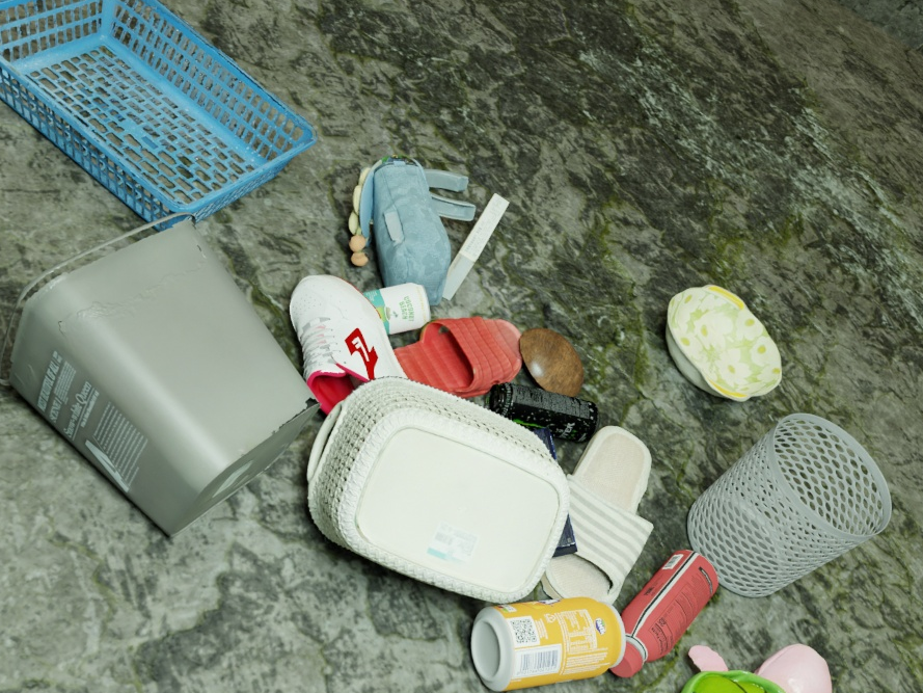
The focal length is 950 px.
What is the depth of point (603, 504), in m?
1.07
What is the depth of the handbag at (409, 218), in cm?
119.7
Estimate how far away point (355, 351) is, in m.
0.98
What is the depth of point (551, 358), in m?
1.21
